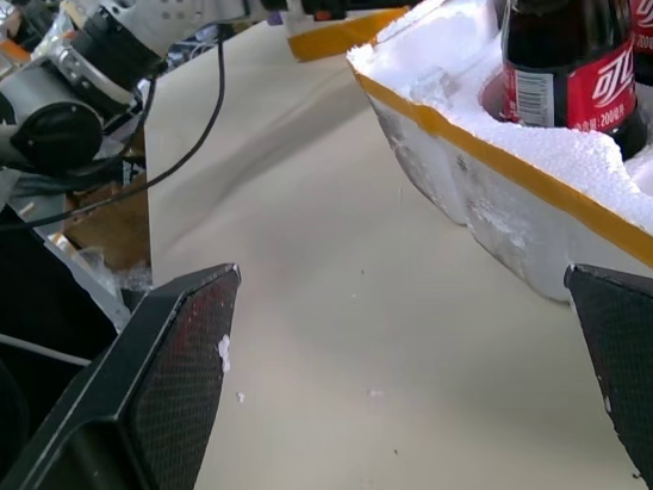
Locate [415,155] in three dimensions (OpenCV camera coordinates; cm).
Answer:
(5.1, -5.1, 26.5)

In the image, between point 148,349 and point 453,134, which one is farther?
point 453,134

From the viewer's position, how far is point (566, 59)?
185 mm

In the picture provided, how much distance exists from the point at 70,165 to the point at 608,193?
0.394 m

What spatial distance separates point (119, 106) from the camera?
1.315 ft

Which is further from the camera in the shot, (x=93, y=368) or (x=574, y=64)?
(x=574, y=64)

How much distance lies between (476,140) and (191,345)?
149mm

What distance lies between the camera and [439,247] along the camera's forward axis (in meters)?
0.283

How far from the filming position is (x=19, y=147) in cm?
36.9

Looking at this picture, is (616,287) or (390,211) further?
(390,211)

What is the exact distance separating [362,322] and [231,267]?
179 mm

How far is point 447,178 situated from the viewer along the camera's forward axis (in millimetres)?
253

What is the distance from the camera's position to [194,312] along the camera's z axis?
0.077m

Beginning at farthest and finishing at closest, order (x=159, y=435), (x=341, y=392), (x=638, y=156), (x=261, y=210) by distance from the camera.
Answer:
(x=261, y=210) > (x=341, y=392) > (x=638, y=156) > (x=159, y=435)

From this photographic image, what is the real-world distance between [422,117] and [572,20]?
0.235 feet

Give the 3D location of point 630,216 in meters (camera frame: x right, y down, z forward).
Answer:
(0.087, -0.008, 0.131)

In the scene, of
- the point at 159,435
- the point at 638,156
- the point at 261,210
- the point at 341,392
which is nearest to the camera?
the point at 159,435

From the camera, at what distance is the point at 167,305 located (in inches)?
2.90

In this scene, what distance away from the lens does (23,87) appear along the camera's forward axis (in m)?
0.370

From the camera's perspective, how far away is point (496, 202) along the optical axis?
20.6 cm

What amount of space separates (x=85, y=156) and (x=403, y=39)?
27.6 centimetres

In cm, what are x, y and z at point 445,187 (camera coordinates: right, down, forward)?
(6.7, -3.2, 26.3)

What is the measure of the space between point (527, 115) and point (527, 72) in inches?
0.79
